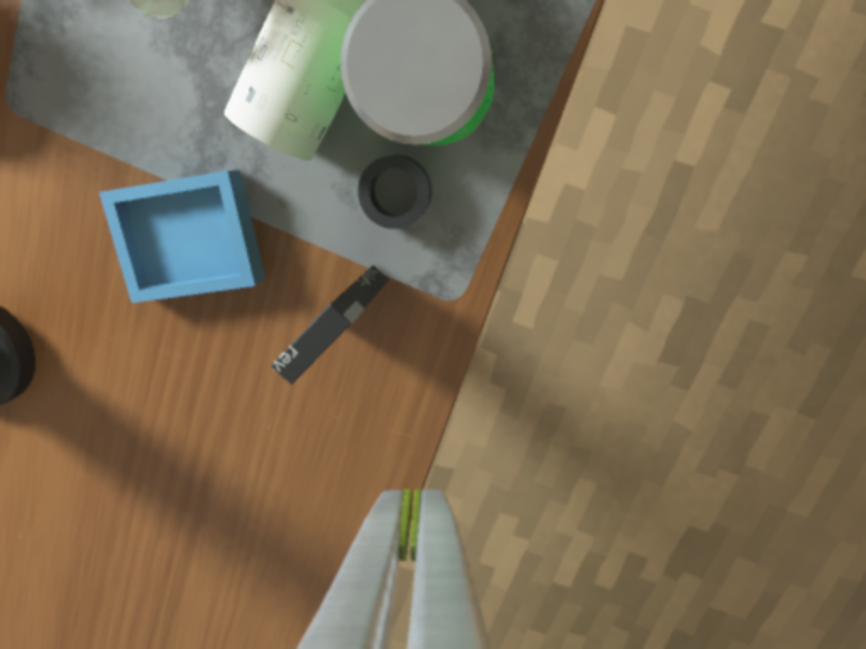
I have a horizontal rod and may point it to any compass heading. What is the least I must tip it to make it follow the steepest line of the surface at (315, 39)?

About 18°

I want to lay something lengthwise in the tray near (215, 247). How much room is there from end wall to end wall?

About 7.8 cm

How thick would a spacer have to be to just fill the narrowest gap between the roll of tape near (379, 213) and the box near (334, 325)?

About 3.1 cm

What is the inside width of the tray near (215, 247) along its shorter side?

About 6.3 cm

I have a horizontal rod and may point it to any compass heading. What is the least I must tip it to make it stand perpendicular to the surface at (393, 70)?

About 90°

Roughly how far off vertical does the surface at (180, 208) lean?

About 90°

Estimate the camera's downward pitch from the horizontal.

About 73°

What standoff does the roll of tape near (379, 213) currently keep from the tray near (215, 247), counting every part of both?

About 8.4 cm

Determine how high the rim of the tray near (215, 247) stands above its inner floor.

About 1.3 cm

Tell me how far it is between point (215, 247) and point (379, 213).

About 12.5 cm

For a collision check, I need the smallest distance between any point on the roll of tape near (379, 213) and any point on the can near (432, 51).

About 1.2 cm

